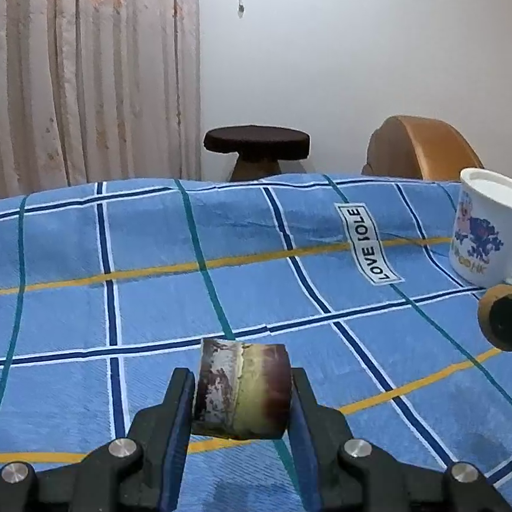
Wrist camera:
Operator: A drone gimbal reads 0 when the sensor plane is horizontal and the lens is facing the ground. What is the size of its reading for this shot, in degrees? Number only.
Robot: 61
